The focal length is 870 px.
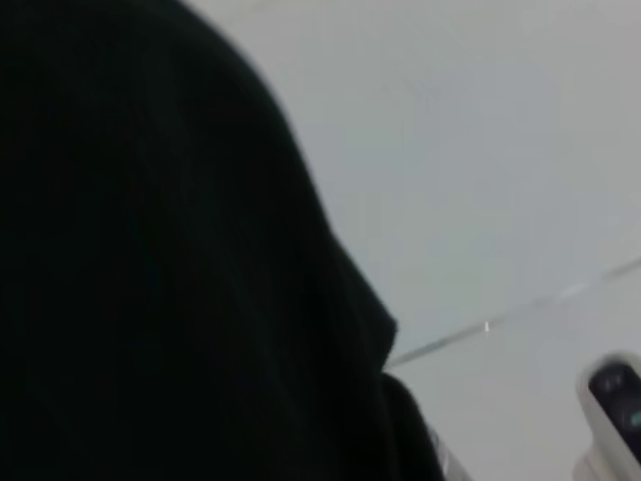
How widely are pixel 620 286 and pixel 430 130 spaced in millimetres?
209

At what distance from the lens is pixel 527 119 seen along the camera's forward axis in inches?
30.44

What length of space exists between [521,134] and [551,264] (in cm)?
11.7

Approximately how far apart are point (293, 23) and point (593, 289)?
1.173 ft

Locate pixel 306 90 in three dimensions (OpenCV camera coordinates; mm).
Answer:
(-13, -137, 799)

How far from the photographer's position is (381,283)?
2.496 feet

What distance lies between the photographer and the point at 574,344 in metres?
0.737

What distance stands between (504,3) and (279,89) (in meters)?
0.214

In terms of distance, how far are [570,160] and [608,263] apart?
94mm

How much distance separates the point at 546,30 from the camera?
0.785m

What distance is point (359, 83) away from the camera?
0.795 m

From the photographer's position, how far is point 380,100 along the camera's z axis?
2.591 feet

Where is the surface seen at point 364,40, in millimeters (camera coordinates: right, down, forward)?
(40, -182, 801)

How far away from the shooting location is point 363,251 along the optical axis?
766mm

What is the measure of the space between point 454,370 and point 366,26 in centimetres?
32.0

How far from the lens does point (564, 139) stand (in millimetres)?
767

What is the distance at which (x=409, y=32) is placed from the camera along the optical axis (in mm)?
798

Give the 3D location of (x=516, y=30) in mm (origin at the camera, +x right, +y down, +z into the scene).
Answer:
(173, -186, 788)
